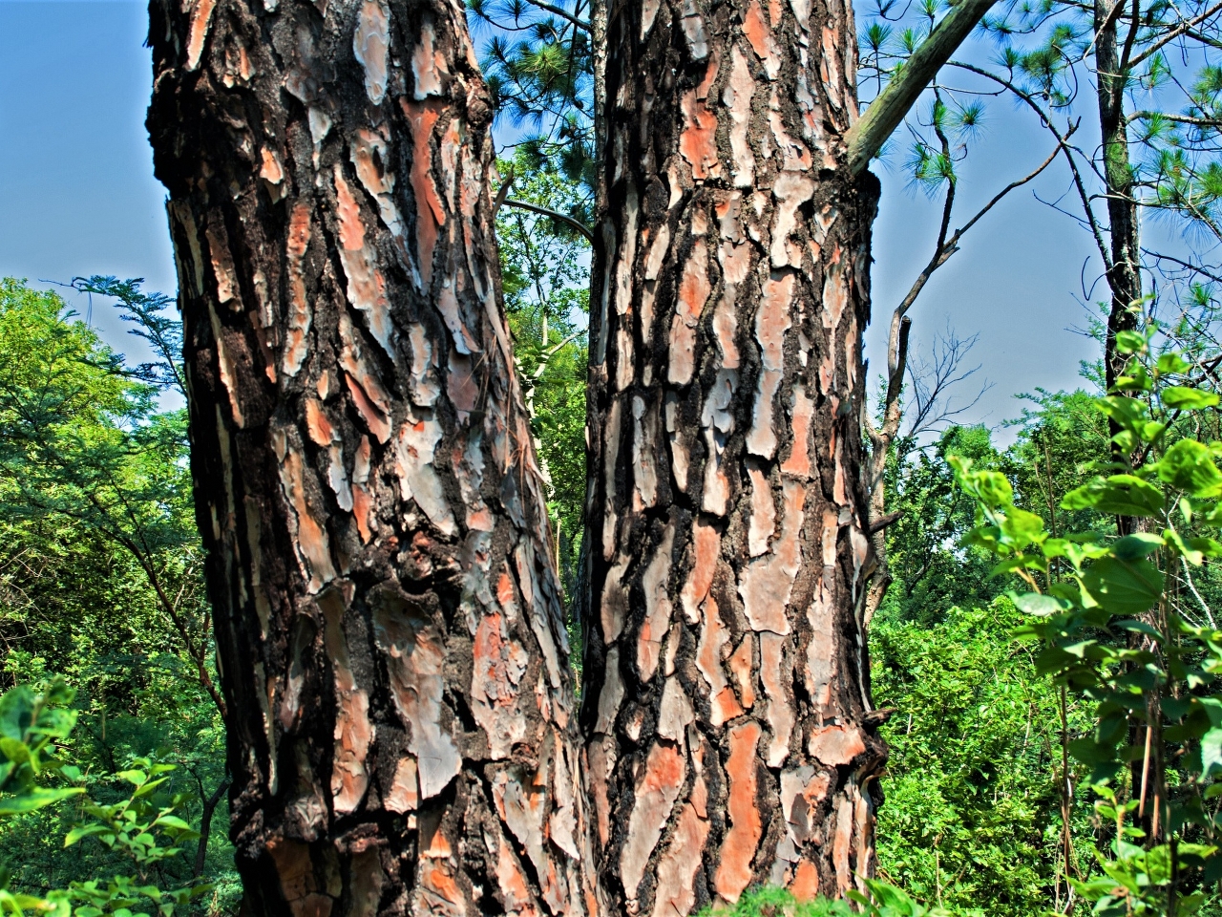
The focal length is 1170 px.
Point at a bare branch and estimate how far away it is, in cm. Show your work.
Location: (551, 215)
Endpoints: (497, 196), (593, 234)
Span in pixels = sqrt((593 - 497)**2 + (234 - 196)**2) = 103 px
Real span ~ 17.9 cm
Distance from the camera = focal length * real span / span in pixels = 1170 * 17.9 / 103 = 203.3 cm
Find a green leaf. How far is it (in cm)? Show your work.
Location: (1116, 497)
Endpoints: (1064, 497), (1162, 497)
Span in pixels = 1162 - 1064 = 98 px
Real span ~ 9.8 cm
Distance from the camera = focal length * real span / span in pixels = 1170 * 9.8 / 98 = 117.0 cm
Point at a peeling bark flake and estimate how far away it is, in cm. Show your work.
Location: (419, 691)
Endpoints: (395, 601), (441, 789)
Span in pixels = sqrt((441 - 395)**2 + (789 - 601)**2) = 194 px
Real span ~ 21.2 cm
Distance from the camera = focal length * real span / span in pixels = 1170 * 21.2 / 194 = 127.9 cm
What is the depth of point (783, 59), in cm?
172.8
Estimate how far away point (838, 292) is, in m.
1.690
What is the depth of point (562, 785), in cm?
136.4
